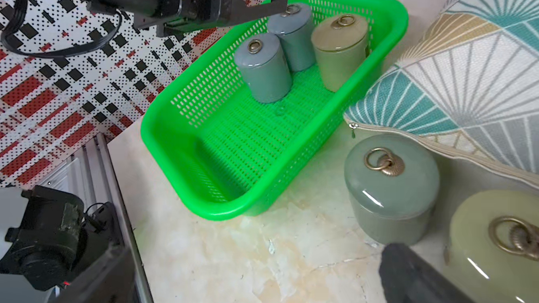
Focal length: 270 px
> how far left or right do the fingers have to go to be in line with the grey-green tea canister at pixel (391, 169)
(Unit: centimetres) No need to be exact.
12 centimetres to the right.
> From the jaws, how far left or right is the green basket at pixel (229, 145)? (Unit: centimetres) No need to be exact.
4 centimetres to the left.
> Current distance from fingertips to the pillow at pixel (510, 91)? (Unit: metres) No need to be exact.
About 0.23 metres.
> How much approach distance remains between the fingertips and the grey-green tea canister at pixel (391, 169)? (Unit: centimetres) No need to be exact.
About 13 centimetres.
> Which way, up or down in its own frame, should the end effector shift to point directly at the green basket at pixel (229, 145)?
Down.
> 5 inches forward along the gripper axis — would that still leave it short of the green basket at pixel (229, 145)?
Yes.
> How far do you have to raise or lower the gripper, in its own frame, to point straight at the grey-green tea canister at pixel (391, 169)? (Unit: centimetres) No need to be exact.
6 centimetres down.
